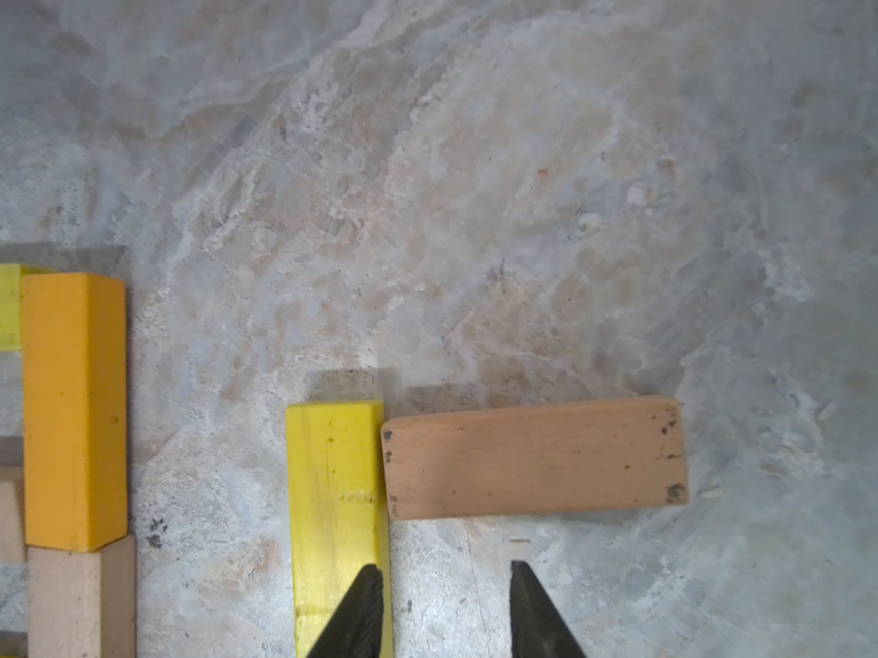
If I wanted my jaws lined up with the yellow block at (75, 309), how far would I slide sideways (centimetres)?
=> left 12.9 cm
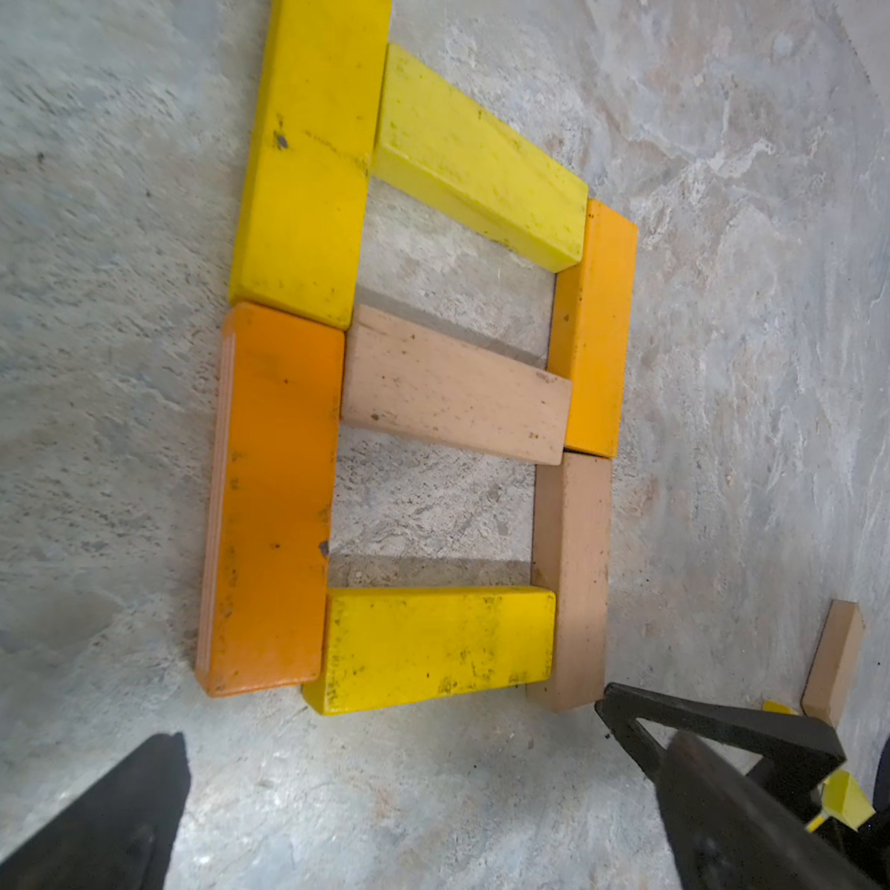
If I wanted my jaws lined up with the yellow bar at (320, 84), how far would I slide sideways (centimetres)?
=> left 2.6 cm
